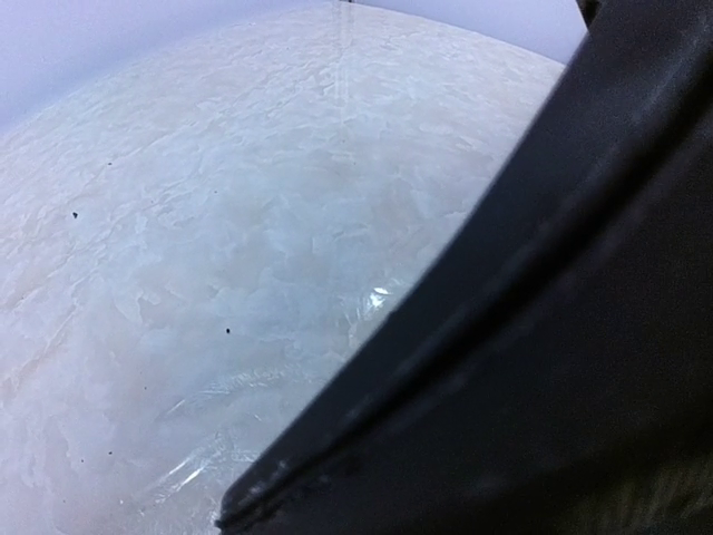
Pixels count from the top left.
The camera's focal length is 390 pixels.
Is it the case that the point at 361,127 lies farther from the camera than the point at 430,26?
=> no
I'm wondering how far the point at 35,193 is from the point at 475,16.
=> 621 millimetres
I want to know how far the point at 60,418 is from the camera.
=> 123 millimetres
